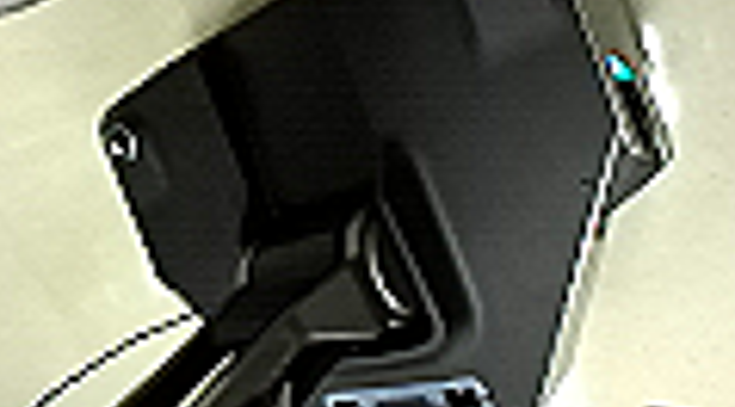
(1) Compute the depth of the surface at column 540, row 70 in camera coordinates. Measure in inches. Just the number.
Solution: 18.8
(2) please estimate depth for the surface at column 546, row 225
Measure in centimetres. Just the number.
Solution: 51.3
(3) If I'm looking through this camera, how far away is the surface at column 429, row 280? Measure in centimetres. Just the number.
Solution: 57.4
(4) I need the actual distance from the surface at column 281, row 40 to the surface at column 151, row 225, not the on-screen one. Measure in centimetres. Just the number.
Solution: 33.2
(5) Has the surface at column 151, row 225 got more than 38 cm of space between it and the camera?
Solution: yes
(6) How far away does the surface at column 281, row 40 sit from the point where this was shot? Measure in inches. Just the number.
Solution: 25.4
